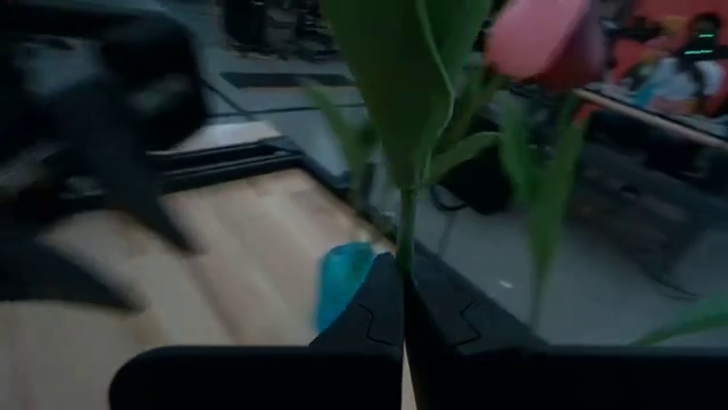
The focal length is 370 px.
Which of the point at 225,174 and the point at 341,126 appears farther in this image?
the point at 225,174

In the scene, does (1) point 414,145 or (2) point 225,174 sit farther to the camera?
(2) point 225,174

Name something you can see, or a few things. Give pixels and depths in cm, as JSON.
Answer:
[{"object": "green tulip stem", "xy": [406, 232], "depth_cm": 10.1}]

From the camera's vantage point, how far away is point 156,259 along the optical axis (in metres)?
0.395

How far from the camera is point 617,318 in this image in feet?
5.985

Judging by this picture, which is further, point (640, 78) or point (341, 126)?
point (640, 78)

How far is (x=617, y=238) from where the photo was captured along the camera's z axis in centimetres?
251.8

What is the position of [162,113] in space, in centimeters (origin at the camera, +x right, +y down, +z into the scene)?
(-10.5, -4.8, 18.7)

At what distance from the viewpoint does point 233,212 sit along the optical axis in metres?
0.489

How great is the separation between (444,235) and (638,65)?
1.725 metres

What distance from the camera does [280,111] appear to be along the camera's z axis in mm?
2928

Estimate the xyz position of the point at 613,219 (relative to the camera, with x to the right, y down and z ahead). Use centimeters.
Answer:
(182.3, 9.0, 270.7)

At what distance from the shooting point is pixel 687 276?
7.571ft

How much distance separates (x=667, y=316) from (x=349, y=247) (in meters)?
2.324

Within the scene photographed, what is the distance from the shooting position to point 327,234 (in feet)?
1.638

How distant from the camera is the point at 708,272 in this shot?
2405 mm

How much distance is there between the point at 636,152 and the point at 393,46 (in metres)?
2.921

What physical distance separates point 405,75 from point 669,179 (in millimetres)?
2749
